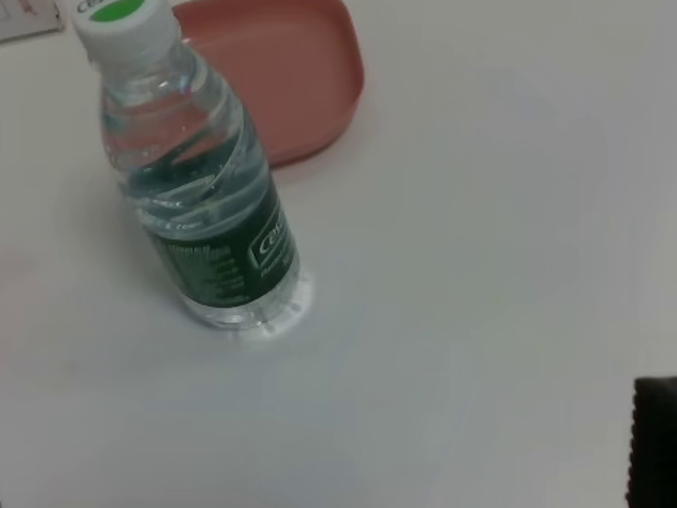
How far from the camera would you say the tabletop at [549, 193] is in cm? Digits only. 40.1
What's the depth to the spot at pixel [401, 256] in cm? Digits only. 39.1
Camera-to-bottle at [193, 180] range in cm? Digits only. 30.3
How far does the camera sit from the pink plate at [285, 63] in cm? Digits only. 48.5
